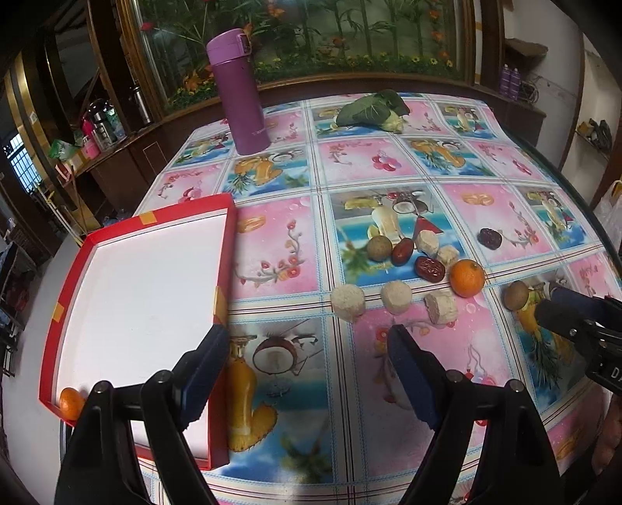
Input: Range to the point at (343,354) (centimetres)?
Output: 15.8 cm.
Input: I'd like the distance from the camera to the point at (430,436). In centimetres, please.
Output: 11.0 cm.
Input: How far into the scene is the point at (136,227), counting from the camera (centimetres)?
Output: 25.5 cm.
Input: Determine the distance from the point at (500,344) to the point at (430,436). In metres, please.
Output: 0.090 m.
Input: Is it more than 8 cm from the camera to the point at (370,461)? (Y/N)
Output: Y.
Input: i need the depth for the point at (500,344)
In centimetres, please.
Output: 13.5 cm.
